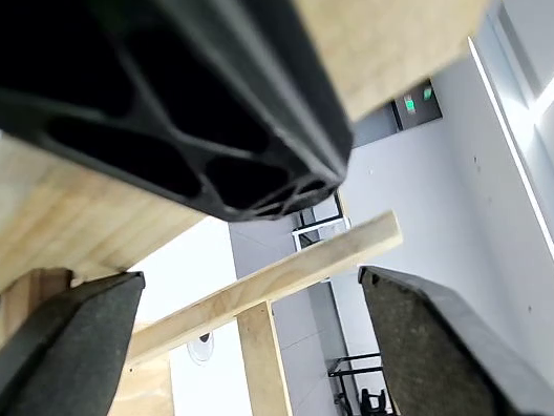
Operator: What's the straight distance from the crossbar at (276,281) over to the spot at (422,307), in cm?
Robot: 8.0 cm
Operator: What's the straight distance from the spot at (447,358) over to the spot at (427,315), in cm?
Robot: 0.9 cm
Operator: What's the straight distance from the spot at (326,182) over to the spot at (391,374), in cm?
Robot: 5.2 cm
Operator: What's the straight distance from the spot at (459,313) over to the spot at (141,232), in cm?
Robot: 7.6 cm
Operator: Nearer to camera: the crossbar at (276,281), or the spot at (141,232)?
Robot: The spot at (141,232)
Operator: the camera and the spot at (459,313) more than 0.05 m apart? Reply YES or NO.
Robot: YES
